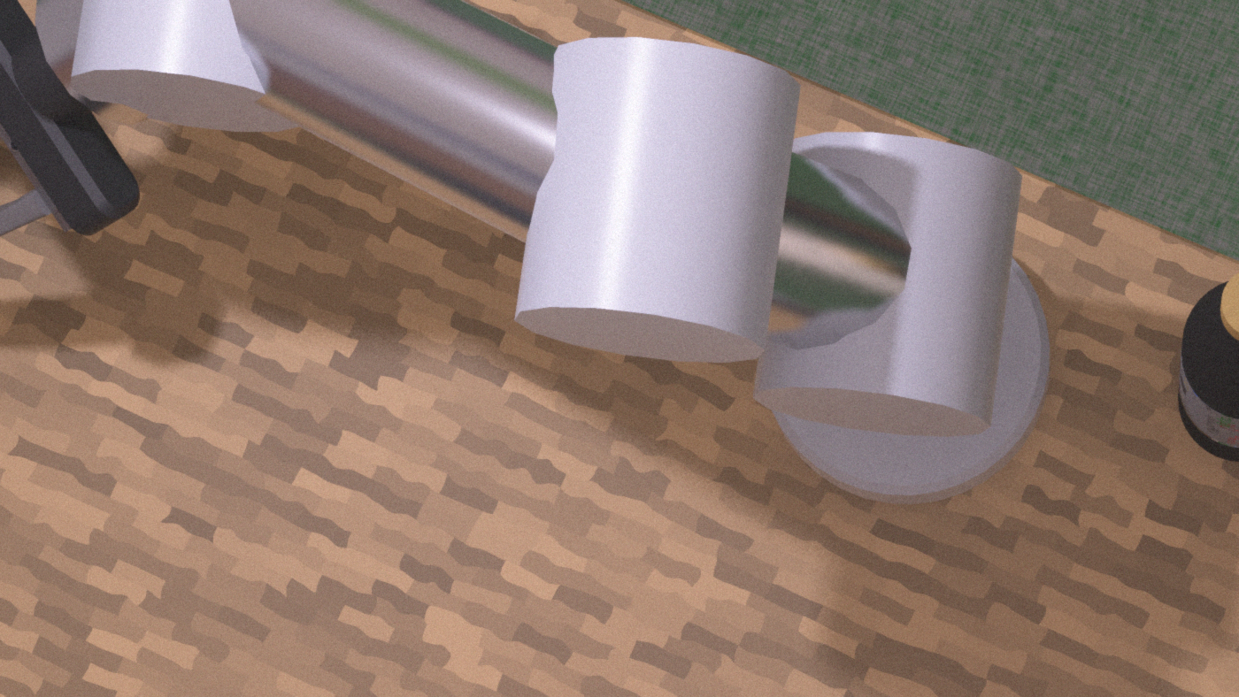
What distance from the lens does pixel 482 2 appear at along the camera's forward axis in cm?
215.8

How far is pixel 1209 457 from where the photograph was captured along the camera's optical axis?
207.8 cm

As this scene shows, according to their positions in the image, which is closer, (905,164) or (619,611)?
(905,164)

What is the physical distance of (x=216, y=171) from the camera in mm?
2157

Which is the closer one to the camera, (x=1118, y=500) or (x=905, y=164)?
(x=905, y=164)

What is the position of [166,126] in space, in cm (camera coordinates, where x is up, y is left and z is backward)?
(10.9, 22.1, -216.4)

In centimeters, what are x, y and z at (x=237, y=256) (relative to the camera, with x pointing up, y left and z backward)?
(4.5, 18.5, -214.8)

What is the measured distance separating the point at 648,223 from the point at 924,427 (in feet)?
0.741

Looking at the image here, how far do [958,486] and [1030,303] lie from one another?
0.092m

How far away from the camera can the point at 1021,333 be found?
2.063m

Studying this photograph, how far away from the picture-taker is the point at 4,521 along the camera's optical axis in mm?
2136

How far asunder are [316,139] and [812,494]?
299 millimetres

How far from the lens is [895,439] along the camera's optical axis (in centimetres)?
206.0

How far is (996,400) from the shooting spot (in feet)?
6.753

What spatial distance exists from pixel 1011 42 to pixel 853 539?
87.7 cm

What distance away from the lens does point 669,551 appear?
2097 millimetres

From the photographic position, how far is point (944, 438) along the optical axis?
2.058 meters

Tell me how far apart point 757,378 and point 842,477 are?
0.161 m

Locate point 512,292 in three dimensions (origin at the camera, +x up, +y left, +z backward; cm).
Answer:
(2.7, 5.1, -212.9)

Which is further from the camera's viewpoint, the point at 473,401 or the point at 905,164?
the point at 473,401

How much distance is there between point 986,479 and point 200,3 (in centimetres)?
46.3
